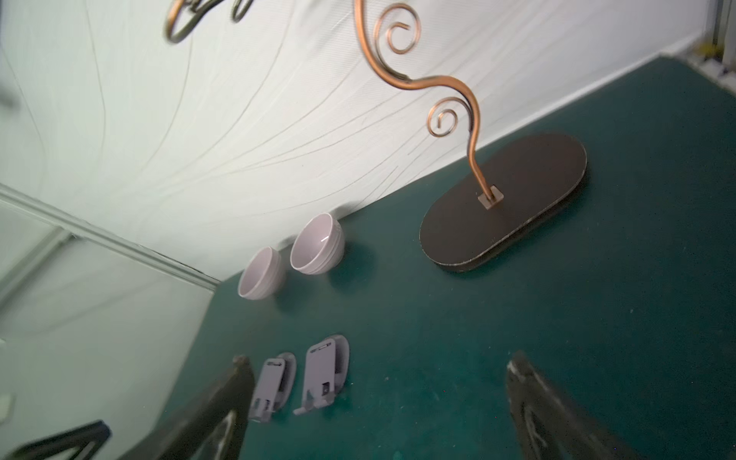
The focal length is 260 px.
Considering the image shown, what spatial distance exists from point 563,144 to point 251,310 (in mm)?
672

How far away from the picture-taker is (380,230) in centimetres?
47.7

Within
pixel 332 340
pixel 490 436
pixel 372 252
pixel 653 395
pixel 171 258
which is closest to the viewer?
pixel 653 395

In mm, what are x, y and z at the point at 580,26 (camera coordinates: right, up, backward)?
(239, 216, -301)

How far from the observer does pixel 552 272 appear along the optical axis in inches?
10.48

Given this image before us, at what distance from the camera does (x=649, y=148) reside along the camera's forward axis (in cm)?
27.0

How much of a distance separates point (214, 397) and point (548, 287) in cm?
29.0

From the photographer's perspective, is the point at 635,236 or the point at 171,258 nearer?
the point at 635,236

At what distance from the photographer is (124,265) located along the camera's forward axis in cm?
72.4

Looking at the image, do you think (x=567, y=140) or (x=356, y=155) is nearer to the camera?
(x=567, y=140)

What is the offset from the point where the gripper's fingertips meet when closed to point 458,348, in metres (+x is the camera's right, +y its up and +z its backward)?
(0.090, -0.077, -0.190)

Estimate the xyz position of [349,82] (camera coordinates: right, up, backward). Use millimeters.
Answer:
(-41, 200, -389)

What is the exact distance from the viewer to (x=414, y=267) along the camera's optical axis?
15.05 inches

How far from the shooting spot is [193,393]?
1.905ft

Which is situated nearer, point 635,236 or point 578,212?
point 635,236

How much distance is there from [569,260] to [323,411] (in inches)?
13.66

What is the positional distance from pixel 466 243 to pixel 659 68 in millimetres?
298

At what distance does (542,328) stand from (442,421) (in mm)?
131

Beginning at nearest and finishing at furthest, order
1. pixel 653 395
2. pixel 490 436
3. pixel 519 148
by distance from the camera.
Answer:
pixel 653 395 < pixel 490 436 < pixel 519 148

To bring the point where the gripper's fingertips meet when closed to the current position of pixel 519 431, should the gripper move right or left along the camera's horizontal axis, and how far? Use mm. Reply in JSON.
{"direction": "right", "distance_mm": 46}

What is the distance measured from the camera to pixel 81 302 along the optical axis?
0.639 metres

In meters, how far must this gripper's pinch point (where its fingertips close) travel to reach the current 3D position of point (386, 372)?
0.258

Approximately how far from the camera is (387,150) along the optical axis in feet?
1.546

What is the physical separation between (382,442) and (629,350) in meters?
0.245

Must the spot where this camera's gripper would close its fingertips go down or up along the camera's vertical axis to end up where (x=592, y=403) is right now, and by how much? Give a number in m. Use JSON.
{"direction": "down", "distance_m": 0.081}

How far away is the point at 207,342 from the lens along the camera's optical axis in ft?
2.216

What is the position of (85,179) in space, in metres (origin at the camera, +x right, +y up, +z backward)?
(-0.649, 0.093, -0.574)
